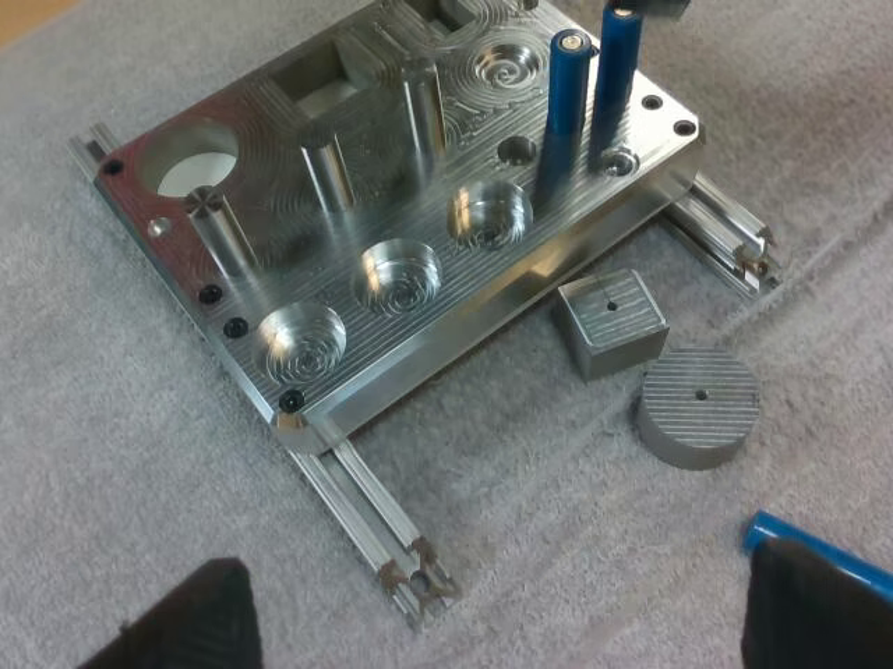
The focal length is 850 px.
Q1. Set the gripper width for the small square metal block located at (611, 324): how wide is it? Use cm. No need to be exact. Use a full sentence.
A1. The estimated width of the small square metal block located at (611, 324) is 4 cm.

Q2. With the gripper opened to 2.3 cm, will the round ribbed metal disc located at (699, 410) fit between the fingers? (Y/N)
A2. N.

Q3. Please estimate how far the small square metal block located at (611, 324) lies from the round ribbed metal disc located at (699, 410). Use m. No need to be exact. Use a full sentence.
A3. In the real scene, the small square metal block located at (611, 324) and the round ribbed metal disc located at (699, 410) are separated by 0.06 m, point to point.

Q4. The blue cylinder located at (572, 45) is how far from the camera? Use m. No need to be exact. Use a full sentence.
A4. The estimated depth of the blue cylinder located at (572, 45) from the camera is 0.37 m.

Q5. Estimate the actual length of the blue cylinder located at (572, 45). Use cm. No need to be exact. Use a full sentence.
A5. At its longest, the blue cylinder located at (572, 45) measures roughly 5 cm.

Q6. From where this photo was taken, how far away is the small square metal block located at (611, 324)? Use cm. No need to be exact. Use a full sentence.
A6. The range from the camera to the small square metal block located at (611, 324) is 39 cm.

